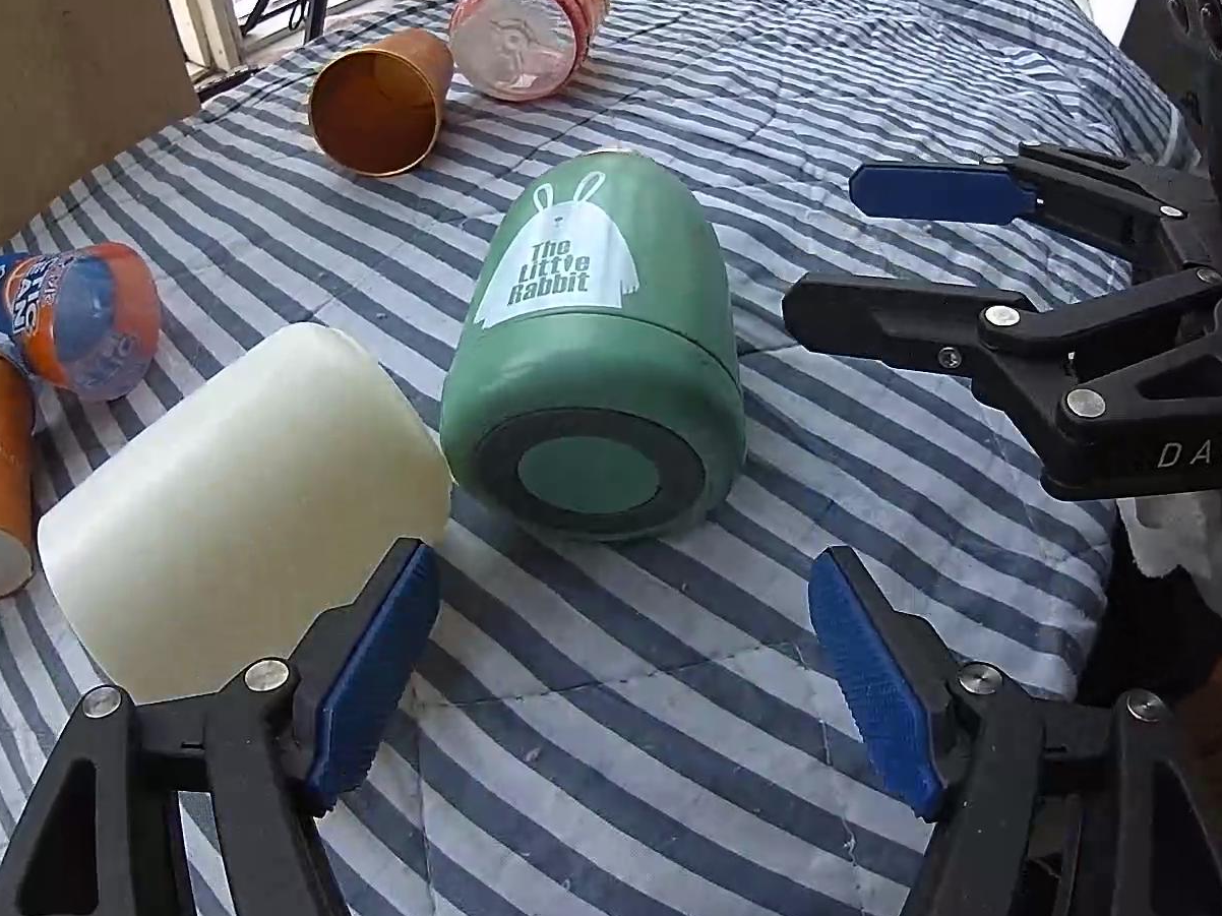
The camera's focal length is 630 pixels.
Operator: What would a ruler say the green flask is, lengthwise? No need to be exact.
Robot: 109 mm.
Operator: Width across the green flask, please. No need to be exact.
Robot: 67 mm.
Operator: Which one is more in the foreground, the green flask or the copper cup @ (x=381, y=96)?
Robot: The green flask.
